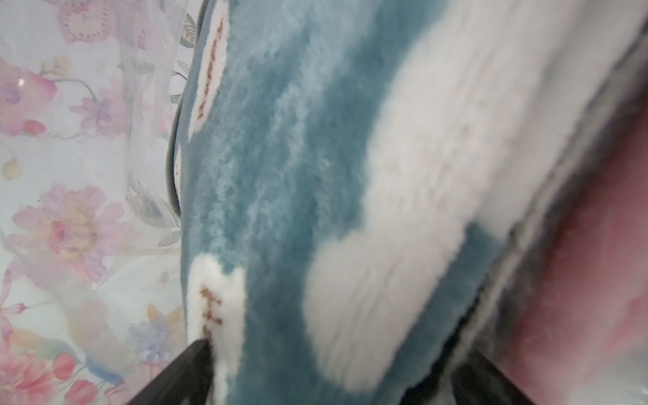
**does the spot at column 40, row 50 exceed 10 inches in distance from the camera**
Yes.

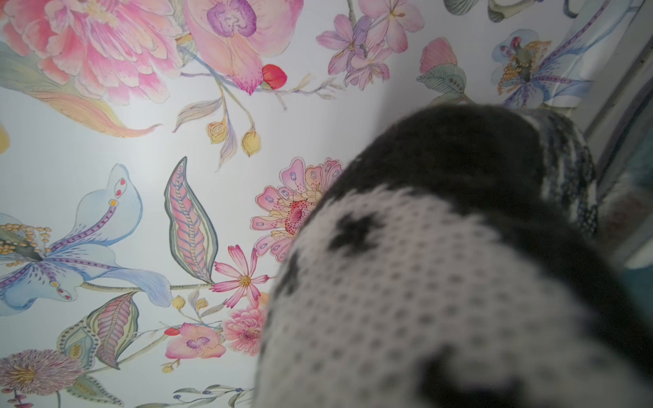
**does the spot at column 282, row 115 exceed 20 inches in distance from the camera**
No.

